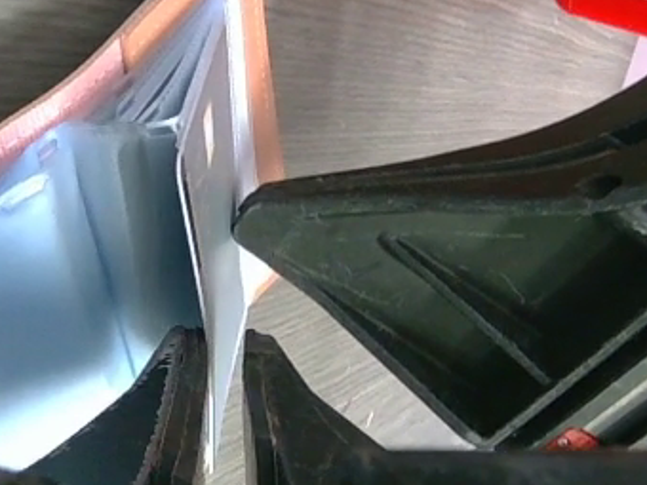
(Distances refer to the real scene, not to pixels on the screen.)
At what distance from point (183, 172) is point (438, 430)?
1.169 feet

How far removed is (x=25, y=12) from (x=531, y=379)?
128 millimetres

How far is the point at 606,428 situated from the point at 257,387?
0.301 ft

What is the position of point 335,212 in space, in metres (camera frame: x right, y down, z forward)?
(0.002, -0.007, 0.167)

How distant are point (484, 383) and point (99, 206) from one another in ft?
0.323

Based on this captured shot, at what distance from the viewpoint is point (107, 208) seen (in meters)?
0.138

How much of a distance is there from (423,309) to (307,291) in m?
0.027

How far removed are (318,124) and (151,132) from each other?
0.307 ft

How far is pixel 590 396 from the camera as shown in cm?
16.1

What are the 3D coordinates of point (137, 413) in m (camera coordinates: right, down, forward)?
(-0.024, 0.023, 0.096)

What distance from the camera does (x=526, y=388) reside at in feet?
0.560

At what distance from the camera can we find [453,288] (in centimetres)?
16.9

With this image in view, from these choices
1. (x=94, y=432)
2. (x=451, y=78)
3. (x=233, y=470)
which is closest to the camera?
(x=94, y=432)

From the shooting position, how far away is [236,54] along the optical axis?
0.175 m

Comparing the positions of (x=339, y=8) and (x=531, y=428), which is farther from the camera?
(x=339, y=8)

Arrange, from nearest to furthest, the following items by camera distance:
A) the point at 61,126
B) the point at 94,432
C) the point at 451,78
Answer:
the point at 94,432 → the point at 61,126 → the point at 451,78

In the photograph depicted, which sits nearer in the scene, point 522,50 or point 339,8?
point 339,8

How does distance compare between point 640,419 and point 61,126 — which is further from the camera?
point 640,419

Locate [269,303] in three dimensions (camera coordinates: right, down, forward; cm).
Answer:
(-1.7, 1.9, 23.2)

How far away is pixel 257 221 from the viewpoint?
17.1 centimetres

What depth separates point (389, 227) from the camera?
0.549 feet

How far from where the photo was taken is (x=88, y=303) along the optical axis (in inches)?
5.74

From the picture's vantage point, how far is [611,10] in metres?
0.338
